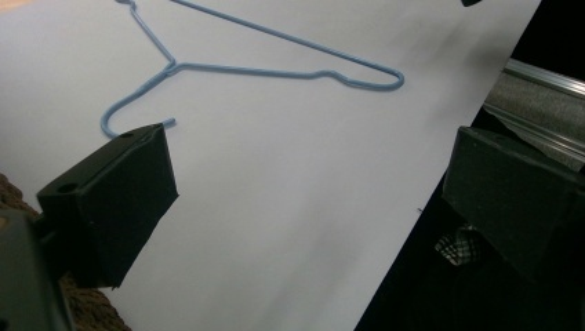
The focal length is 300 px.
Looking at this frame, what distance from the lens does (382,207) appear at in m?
0.202

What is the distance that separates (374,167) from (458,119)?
0.096m

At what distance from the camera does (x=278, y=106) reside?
0.261 metres

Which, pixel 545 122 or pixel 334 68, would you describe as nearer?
pixel 334 68

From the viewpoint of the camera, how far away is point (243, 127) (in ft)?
0.804

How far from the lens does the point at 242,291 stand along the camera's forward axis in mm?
168

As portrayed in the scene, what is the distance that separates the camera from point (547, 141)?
101.0 centimetres

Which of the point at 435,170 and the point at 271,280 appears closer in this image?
the point at 271,280

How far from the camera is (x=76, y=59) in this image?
297 mm

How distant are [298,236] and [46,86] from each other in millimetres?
271

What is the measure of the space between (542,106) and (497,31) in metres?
1.058

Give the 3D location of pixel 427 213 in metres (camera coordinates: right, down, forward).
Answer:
(0.091, 0.032, 0.202)

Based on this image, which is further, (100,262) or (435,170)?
(435,170)

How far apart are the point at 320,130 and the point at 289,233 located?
0.094 meters

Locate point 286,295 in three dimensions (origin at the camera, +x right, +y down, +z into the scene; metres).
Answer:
(-0.004, 0.073, 0.167)

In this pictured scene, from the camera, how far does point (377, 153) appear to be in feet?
0.757

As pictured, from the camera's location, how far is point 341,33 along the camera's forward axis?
1.095ft

